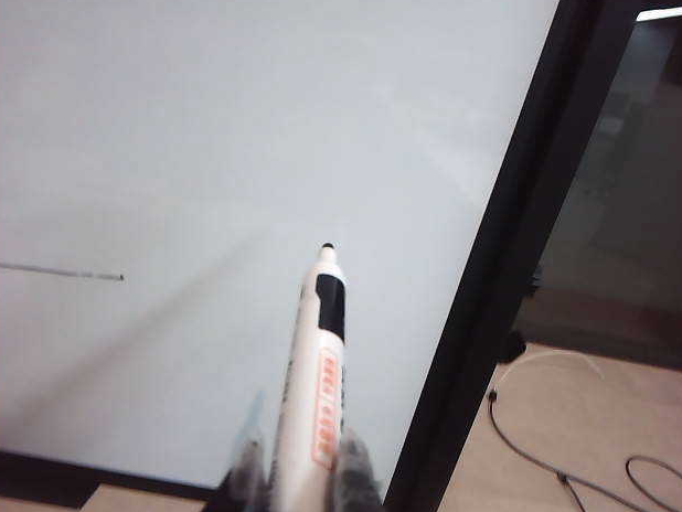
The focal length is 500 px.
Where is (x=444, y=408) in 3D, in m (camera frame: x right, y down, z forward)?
(0.072, 0.106, 0.348)

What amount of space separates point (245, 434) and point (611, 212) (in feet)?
7.966

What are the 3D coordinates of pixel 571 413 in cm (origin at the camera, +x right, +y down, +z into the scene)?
(92.3, 63.1, 201.2)

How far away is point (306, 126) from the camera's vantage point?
289mm

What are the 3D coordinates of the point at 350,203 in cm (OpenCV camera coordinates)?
(0.6, -3.2, 30.5)

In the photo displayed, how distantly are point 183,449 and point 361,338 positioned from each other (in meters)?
0.168

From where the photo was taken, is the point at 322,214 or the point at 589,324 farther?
the point at 589,324

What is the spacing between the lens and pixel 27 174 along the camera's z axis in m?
0.307

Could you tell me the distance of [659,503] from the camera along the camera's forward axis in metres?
1.605

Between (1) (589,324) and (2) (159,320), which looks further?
(1) (589,324)

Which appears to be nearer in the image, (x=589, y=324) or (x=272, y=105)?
(x=272, y=105)

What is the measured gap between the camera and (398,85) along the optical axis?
10.93 inches

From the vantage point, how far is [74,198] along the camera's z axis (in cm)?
31.2

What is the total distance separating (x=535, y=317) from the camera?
2566 mm

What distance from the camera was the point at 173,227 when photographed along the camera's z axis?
31.6 centimetres

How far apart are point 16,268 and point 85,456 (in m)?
0.159

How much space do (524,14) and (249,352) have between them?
265mm

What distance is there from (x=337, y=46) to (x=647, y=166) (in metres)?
2.460

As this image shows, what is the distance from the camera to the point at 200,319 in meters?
0.341

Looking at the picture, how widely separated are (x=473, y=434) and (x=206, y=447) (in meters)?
1.533

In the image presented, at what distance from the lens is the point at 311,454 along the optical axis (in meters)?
0.096
